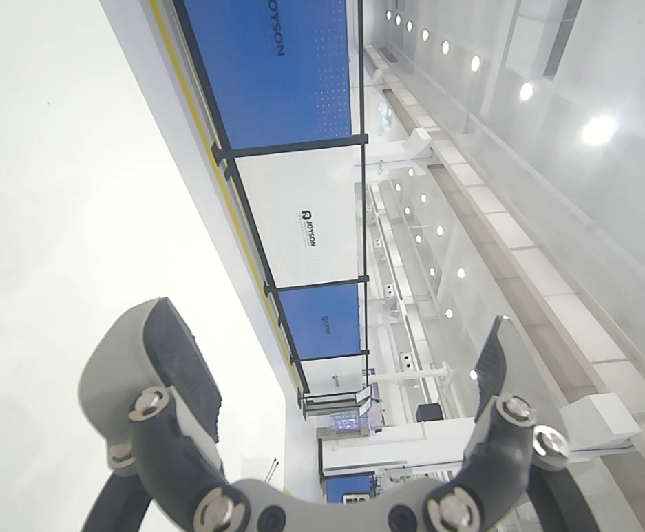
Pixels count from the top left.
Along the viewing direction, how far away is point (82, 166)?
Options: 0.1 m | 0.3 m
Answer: 0.3 m
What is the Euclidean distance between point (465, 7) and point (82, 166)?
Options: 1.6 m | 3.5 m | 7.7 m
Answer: 7.7 m
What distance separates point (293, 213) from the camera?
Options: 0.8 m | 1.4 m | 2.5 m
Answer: 2.5 m
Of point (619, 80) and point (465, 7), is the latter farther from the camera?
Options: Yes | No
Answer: Yes
